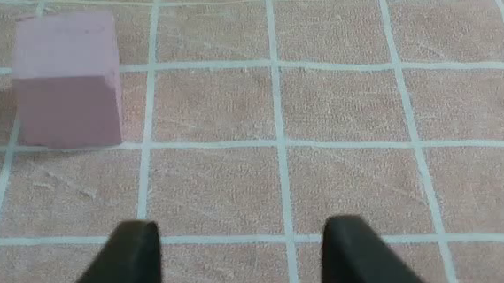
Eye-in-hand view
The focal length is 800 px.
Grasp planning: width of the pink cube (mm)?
Around 35 millimeters
